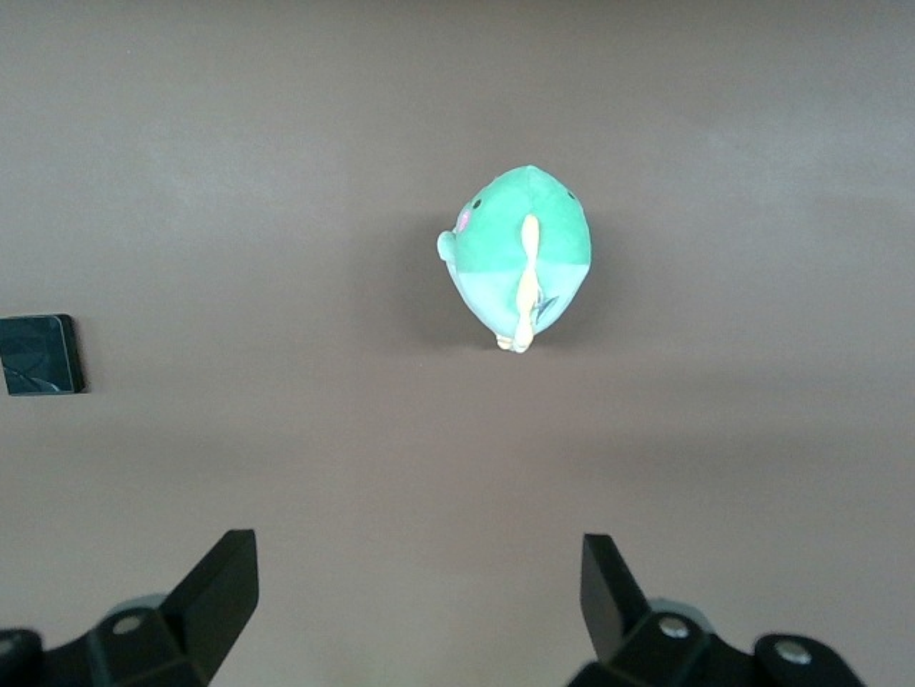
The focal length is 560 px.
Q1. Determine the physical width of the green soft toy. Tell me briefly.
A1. Roughly 112 millimeters.

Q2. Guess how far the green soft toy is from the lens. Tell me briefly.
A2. About 384 millimeters from the camera.

